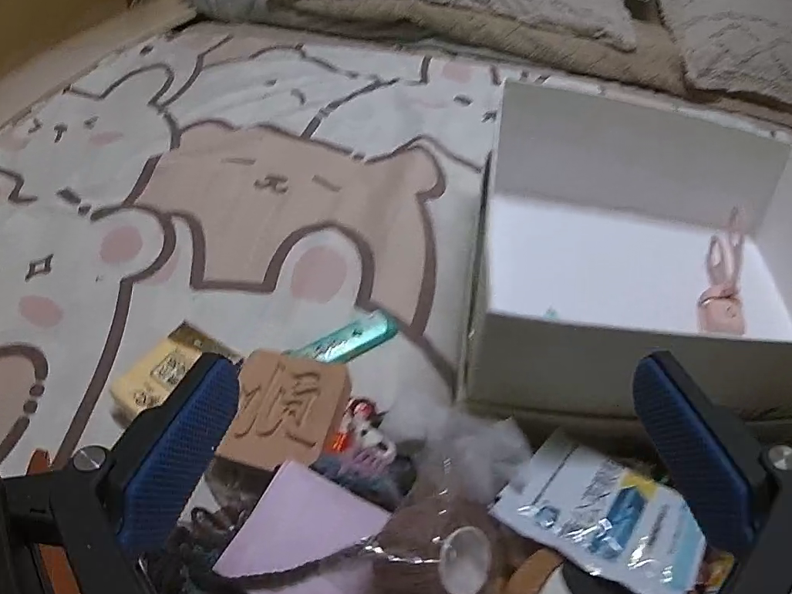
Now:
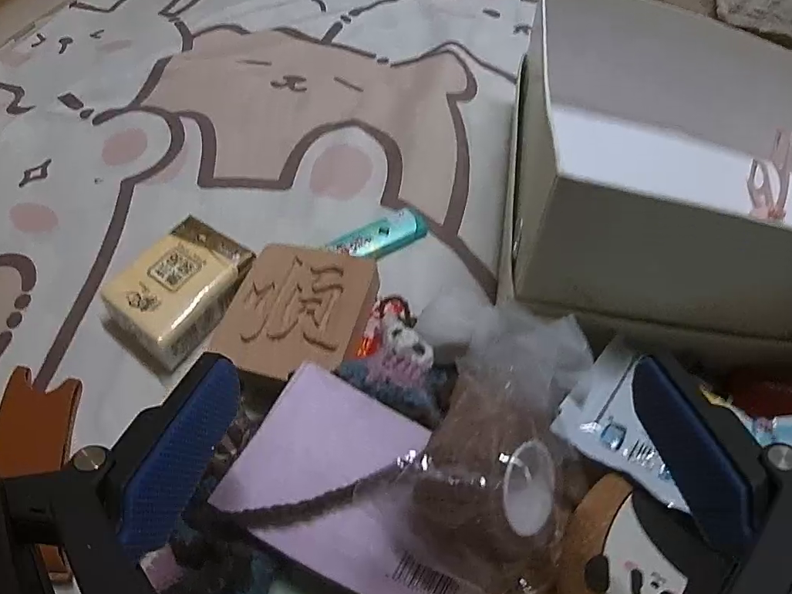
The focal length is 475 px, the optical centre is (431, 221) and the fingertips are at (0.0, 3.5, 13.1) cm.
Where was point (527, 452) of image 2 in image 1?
[458, 537]
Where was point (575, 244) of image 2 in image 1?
[511, 361]
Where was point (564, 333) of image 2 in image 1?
[503, 434]
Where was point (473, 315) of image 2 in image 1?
[430, 414]
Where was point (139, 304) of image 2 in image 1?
[144, 402]
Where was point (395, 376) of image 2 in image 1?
[363, 468]
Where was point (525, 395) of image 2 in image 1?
[467, 487]
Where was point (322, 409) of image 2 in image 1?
[303, 496]
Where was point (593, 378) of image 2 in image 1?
[531, 469]
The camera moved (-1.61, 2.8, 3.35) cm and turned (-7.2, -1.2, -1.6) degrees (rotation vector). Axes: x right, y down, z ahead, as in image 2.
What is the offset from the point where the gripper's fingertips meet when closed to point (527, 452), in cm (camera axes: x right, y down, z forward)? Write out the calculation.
Same point in image 1: (458, 537)
Lens distortion: too large to triangulate
Depth ≈ 12.1 cm
Right of the camera ≈ 2.7 cm
Down from the camera ≈ 6.5 cm
Offset = (right, down, depth) - fingertips = (2.7, 6.5, 12.1) - (0.0, 3.5, 13.1) = (2.7, 3.0, -1.0) cm
Would the fingertips close on that exact spot? no
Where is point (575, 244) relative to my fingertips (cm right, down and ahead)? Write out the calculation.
Same point in image 1: (511, 361)
Lens distortion: small
With the camera's turn undone = (511, 361) rotated by (7.2, 1.2, 1.6) degrees = (516, 301)
Shift in x = 516 - 575 = -59 px
Pixels from centre = 516 - 431 = 85 px
Depth = (focal length × move right - pixels from centre × move ahead) / shift = (475 × (-1.61) - 85 × 3.35) / (-59) = (-764.75 - 284.75) / (-59) = -1049.5 / (-59) = 17.8 cm
Right of the camera ≈ 5.6 cm
Down from the camera ≈ 0.9 cm
Offset = (right, down, depth) - fingertips = (5.6, 0.9, 17.8) - (0.0, 3.5, 13.1) = (5.6, -2.6, 4.7) cm
Would the fingertips close on that exact spot? no
